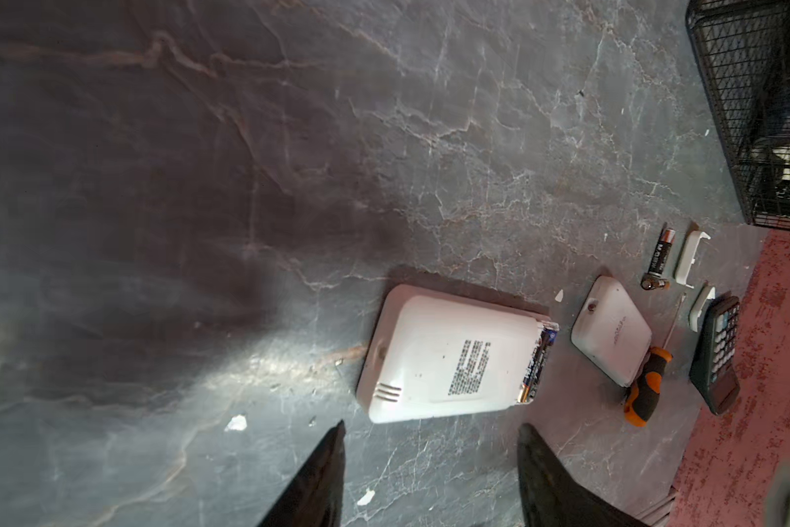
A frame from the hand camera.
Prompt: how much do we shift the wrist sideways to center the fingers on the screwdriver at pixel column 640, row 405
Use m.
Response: right: 0.211 m

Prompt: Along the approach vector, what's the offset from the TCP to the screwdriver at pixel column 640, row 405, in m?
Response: 0.169 m

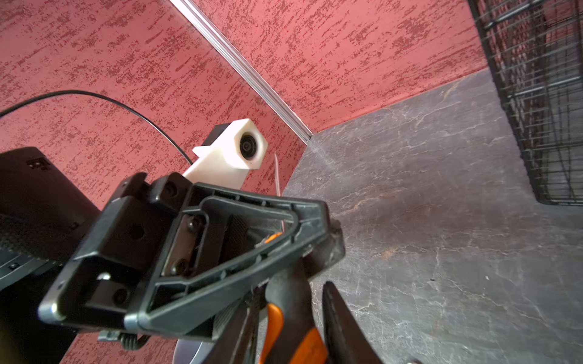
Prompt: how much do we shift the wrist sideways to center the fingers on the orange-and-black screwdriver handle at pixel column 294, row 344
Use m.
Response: right: 0.003 m

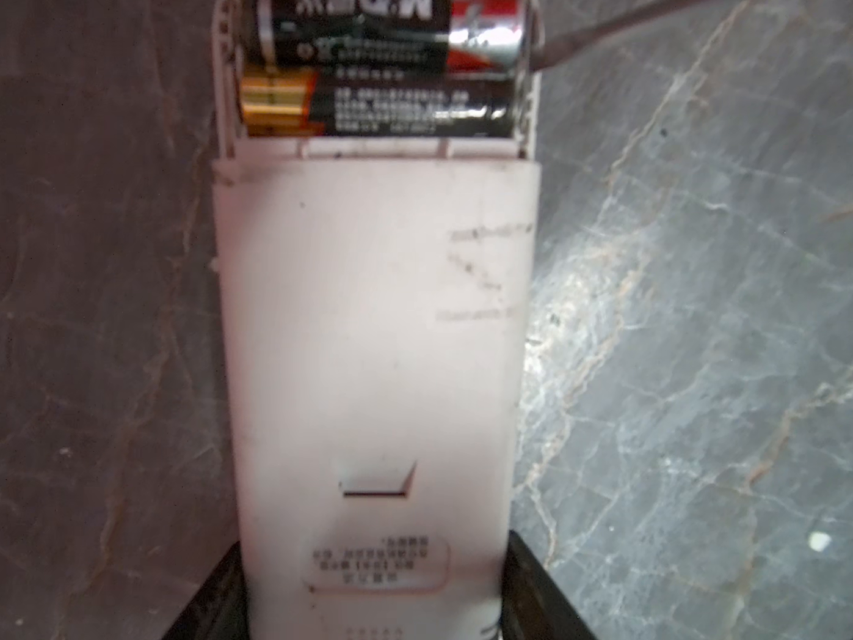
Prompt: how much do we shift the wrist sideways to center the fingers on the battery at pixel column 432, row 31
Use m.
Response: right: 0.010 m

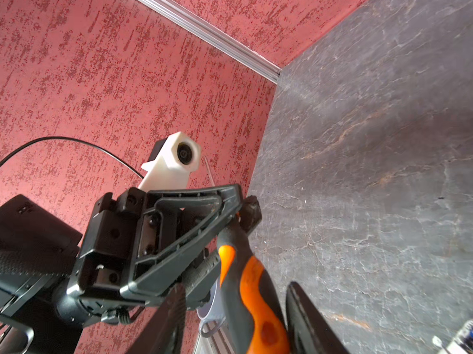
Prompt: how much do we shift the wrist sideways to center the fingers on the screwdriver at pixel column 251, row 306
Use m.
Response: right: 0.009 m

